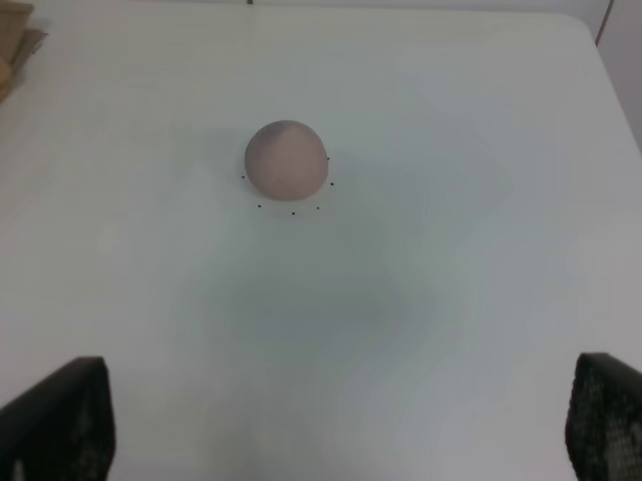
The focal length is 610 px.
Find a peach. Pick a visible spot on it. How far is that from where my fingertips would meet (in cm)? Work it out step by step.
Where the fingertips would meet: pixel (335, 393), depth ~ 12.0 cm
Peach: pixel (288, 157), depth ~ 47.1 cm
Ahead = object depth - fingertip depth = 47.1 - 12.0 = 35.1 cm
Right of the fingertips ~ -2.9 cm
Down from the fingertips ~ -9.4 cm
Total distance = sqrt(ahead**2 + right**2 + down**2) = sqrt(35.1**2 + (-2.9)**2 + (-9.4)**2) = 36.5 cm
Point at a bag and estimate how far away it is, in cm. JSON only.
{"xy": [15, 45], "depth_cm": 56.4}
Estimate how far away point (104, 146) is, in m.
0.532
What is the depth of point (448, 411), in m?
0.389
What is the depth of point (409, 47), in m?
0.650
